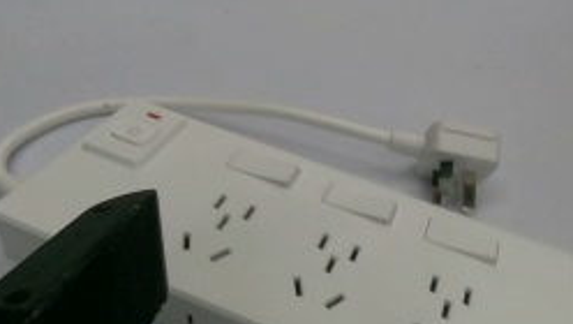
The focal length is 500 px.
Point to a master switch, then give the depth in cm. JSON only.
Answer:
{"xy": [132, 133], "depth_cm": 22.5}

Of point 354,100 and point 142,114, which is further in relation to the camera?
point 354,100

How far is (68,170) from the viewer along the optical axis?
0.685 feet

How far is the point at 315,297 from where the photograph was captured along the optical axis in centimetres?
17.2

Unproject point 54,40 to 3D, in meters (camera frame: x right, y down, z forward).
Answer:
(-0.144, -0.075, 0.329)

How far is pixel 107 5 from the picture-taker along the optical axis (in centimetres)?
37.1

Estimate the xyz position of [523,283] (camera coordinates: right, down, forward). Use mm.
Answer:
(91, 47, 184)

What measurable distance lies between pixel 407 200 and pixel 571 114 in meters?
0.19

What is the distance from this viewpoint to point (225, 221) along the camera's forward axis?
196 millimetres

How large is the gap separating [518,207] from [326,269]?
0.421ft

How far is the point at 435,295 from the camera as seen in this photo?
17.7cm

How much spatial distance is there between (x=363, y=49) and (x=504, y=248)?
20.5 centimetres

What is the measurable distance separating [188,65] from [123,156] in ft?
0.41

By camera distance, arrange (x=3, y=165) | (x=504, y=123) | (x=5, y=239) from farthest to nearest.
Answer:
(x=504, y=123) > (x=3, y=165) > (x=5, y=239)

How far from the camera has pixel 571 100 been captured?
13.31 inches

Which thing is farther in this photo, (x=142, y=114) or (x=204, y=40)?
(x=204, y=40)

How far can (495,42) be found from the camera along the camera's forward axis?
1.293ft

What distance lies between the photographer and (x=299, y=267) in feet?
0.60
